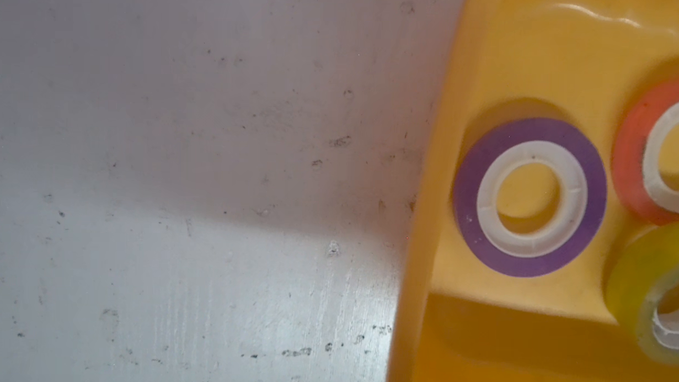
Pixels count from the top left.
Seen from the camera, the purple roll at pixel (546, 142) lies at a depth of 13.3 cm.
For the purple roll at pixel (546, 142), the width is 5.7 cm.
